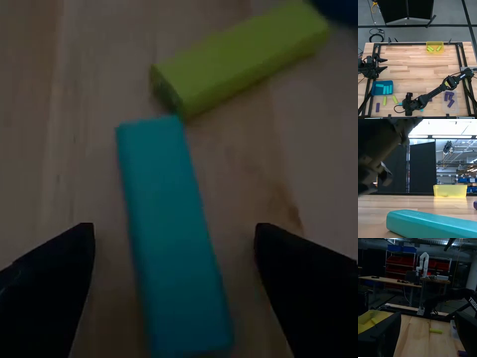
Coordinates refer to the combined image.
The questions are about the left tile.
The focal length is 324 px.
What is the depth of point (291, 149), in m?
0.12
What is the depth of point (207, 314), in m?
0.09
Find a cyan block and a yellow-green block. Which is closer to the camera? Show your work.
Cyan block: at (172, 234), depth ≈ 9.7 cm
Yellow-green block: at (242, 56), depth ≈ 12.8 cm
Depths: 9.7 < 12.8
Closer: cyan block
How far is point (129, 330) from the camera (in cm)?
9.9
